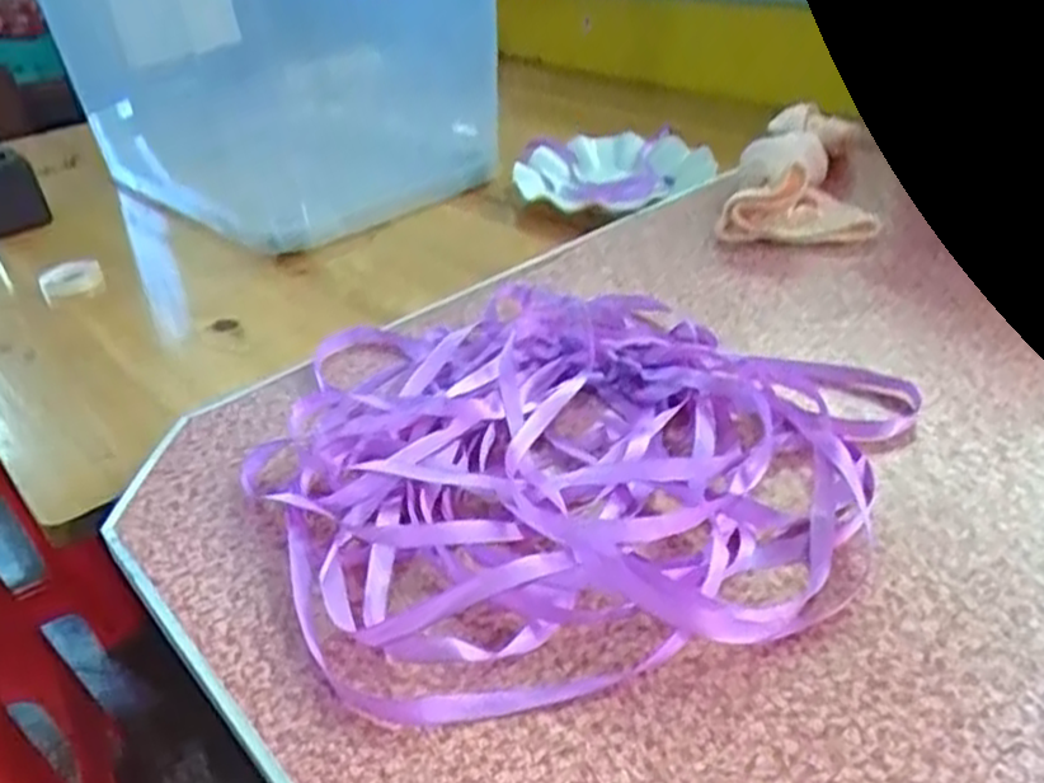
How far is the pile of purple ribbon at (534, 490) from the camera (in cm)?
42.5
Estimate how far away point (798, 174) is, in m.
0.632
